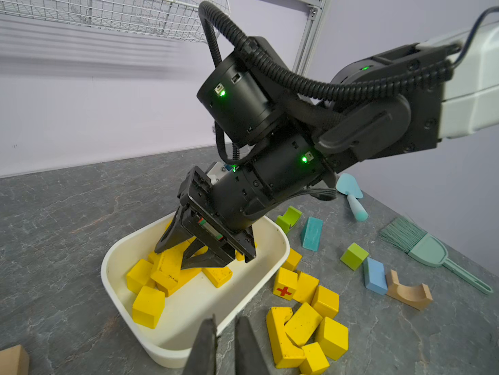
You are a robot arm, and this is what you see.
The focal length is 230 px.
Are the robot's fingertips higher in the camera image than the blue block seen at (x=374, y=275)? No
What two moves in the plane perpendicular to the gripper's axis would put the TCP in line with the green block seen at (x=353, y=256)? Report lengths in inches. 9.4 in right and 7.1 in down
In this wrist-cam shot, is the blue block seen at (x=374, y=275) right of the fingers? Yes
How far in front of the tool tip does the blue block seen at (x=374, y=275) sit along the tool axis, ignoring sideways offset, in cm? 23.6 cm
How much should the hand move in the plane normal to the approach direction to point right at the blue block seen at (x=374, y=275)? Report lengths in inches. 10.5 in right and 7.8 in down
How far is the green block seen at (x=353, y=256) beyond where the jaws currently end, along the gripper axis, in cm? 26.1 cm
